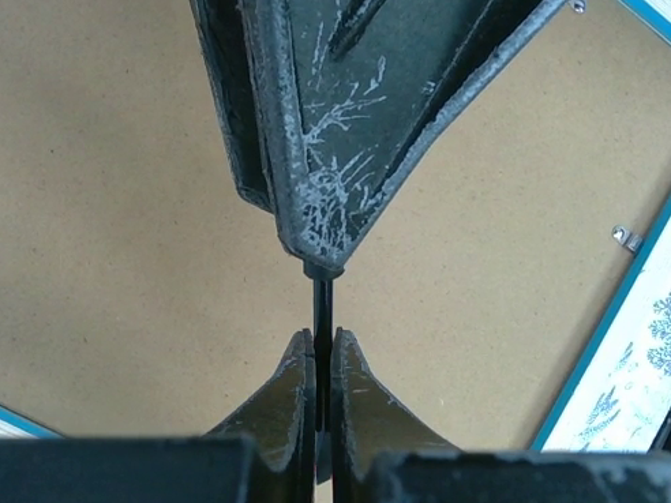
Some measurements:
Prompt: Distance of the spot at x=15, y=375 from the lens in inches?
Response: 8.5 inches

Prompt: Is the spot at x=623, y=334 in excess of 5 inches from the lens?
Response: yep

Prompt: Is the camera closer to the spot at x=131, y=6 than to the spot at x=644, y=113?
Response: yep

Prompt: the depth at the spot at x=574, y=143 in inches?
Response: 10.4 inches

Prompt: How far back from the lens is the spot at x=416, y=500 in inches?
Response: 1.2 inches

Prompt: How far away from the viewer does the spot at x=195, y=477 sit in inches?
Response: 1.3 inches

